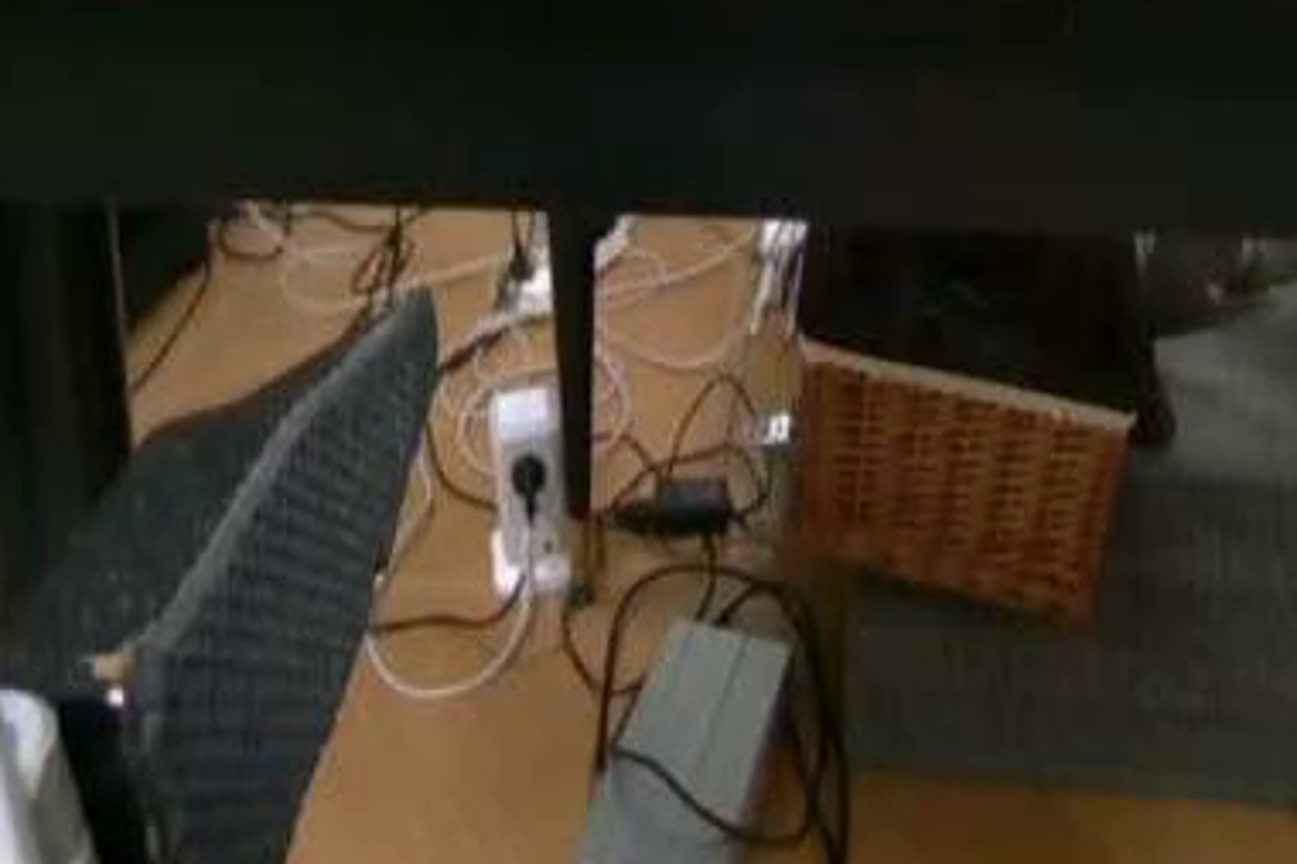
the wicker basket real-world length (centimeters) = 28.8
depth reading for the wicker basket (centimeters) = 102.6
